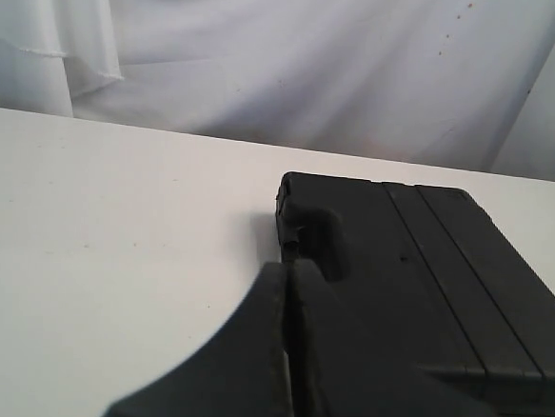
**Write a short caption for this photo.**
A dark gripper reaches toward an object on a plain white surface.

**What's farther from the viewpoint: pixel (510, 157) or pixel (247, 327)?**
Pixel (510, 157).

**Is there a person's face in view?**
No, there is no face in view.

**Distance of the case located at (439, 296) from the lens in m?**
Depth: 0.338 m.

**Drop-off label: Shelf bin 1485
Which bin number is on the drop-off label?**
The label gives bin 1485.

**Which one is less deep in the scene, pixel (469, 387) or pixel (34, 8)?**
Going with pixel (469, 387).

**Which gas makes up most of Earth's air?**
Nitrogen makes up most of Earth's air.

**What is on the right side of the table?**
It is a black, box-like object with grooves along its top.

